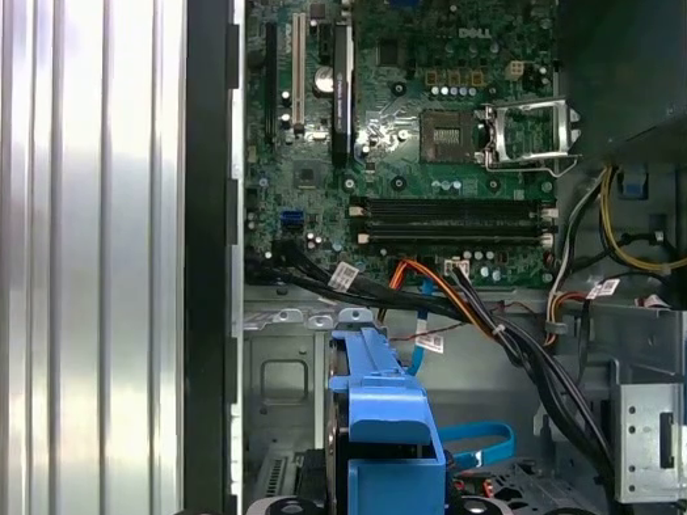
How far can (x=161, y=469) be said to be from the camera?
1.324ft

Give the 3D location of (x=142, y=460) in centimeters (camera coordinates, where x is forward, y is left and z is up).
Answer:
(40.4, 16.0, -16.1)

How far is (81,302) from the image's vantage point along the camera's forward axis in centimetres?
41.0

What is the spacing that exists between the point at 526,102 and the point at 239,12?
238 mm

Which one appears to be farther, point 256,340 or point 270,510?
point 256,340

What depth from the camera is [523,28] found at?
41.9cm

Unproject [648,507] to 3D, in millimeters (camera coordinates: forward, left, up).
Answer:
(284, -171, -141)

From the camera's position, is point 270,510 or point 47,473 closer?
point 270,510

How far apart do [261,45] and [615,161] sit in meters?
0.282

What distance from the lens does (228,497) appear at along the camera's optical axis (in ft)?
0.799

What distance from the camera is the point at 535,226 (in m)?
0.404

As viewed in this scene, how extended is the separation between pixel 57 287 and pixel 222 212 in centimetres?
24.2

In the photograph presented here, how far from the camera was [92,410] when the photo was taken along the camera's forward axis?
405 mm

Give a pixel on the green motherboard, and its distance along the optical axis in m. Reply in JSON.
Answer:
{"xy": [435, 125], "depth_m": 0.411}

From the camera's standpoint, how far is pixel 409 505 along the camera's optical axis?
0.112m

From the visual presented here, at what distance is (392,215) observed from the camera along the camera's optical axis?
0.400 meters

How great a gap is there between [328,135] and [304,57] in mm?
62

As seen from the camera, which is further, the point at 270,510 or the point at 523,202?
the point at 523,202
